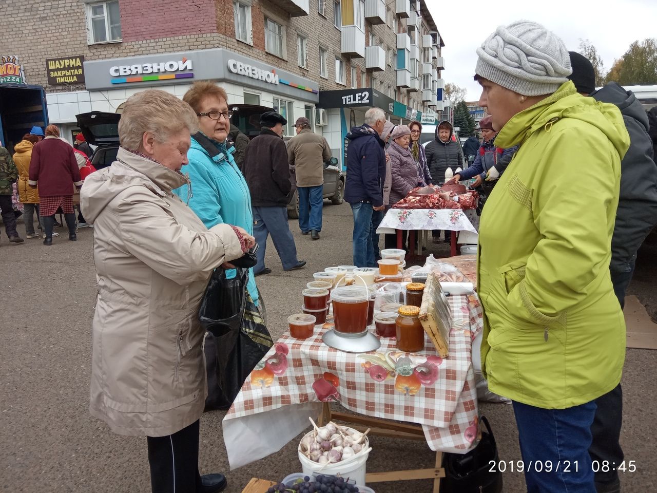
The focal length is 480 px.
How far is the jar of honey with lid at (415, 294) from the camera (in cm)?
243.4
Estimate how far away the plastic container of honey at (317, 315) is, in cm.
241.8
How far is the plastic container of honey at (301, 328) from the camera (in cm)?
224.6
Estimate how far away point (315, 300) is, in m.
2.41
